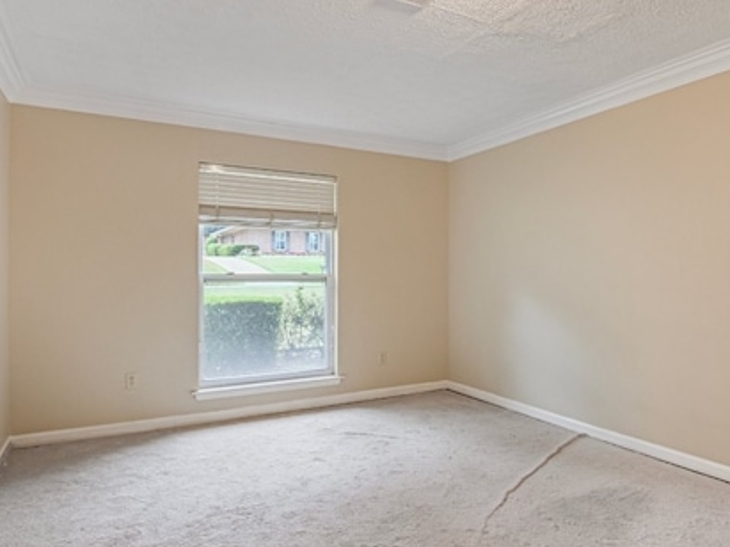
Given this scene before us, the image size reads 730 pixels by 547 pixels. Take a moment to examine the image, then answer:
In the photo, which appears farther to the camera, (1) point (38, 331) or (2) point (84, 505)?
(1) point (38, 331)

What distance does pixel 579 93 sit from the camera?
11.6ft

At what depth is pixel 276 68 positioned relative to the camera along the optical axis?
10.4 ft

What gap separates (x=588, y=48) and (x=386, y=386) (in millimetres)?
3202

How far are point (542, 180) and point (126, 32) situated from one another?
2.93 metres

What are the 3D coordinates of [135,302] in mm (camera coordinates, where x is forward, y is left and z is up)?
(3941, 1653, -214)

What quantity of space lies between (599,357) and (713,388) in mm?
759

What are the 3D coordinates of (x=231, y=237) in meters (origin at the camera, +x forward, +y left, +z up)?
(4.34, 1.06, 0.29)

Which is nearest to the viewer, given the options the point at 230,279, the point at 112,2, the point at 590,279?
the point at 112,2

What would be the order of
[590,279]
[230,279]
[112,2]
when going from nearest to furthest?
[112,2] < [590,279] < [230,279]

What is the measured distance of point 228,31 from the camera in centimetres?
270

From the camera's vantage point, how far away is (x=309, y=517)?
251 cm

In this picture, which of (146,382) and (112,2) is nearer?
(112,2)

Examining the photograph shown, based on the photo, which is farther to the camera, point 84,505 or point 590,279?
point 590,279

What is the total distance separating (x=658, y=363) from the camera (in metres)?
3.20

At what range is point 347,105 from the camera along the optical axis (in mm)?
3851

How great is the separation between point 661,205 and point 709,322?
29.8 inches

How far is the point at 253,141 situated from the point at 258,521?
291 cm

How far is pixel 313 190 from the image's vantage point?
4585 mm

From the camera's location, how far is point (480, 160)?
15.5ft

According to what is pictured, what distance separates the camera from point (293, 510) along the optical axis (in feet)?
8.49

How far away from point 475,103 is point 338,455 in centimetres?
259

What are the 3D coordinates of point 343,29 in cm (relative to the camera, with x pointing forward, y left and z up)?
(265, 10, 121)
